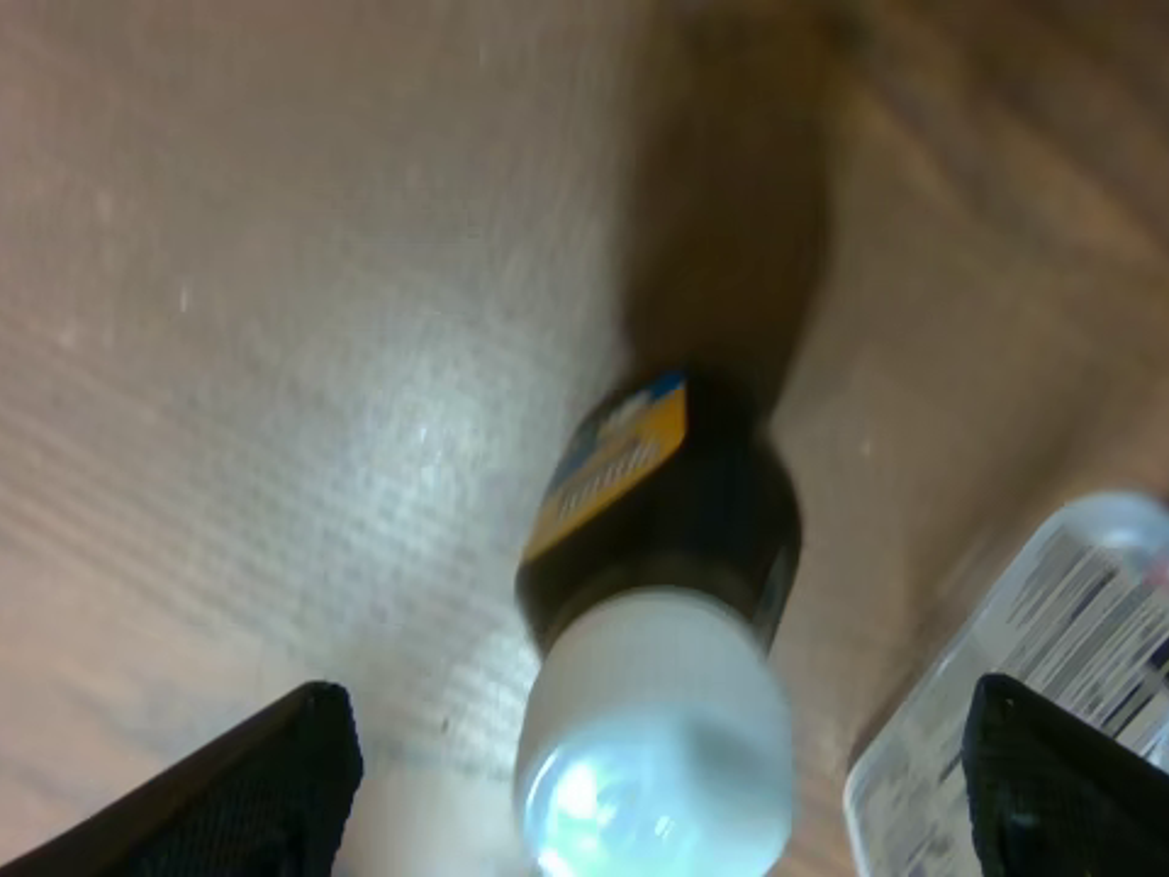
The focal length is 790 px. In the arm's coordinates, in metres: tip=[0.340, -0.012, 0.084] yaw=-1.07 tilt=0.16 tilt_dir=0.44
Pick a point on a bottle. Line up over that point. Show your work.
Bottle: pixel (661, 559)
Spot straight below the gripper: (634, 720)
Gap right in the picture ≈ 0.003 m
Gap up in the picture ≈ 0.014 m
Picture right, in the arm's axes = (cos(yaw), sin(yaw)) = (cos(-1.07), sin(-1.07)) = (0.480, -0.877)
Picture up, in the arm's axes = (-sin(yaw), cos(yaw)) = (0.877, 0.480)
Move = gap right × picture right + gap up × picture up = 0.003 × (0.480, -0.877) + 0.014 × (0.877, 0.480) = (0.014, 0.004) m
Target = tip + move = (0.340, -0.012) + (0.014, 0.004) = (0.354, -0.008) m
Distance to move = √(0.014² + 0.004²) = 0.015 m
Already lined up (within 0.02 m)? 0.015 < 0.02, so yes
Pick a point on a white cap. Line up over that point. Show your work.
White cap: pixel (653, 751)
Spot straight below the gripper: (634, 720)
Gap right in the picture ≈ 0.001 m
Gap up in the picture ≈ 0.008 m (measured in the arm's xy plane; from this camera angle, the point appears below the landing spot)
Picture right, in the arm's axes = (cos(yaw), sin(yaw)) = (cos(-1.07), sin(-1.07)) = (0.480, -0.877)
Picture up, in the arm's axes = (-sin(yaw), cos(yaw)) = (0.877, 0.480)
Move = gap right × picture right + gap up × picture up = 0.001 × (0.480, -0.877) + 0.008 × (0.877, 0.480) = (0.007, 0.003) m
Target = tip + move = (0.340, -0.012) + (0.007, 0.003) = (0.347, -0.009) m
Distance to move = √(0.007² + 0.003²) = 0.008 m
Already lined up (within 0.02 m)? 0.008 < 0.02, so yes
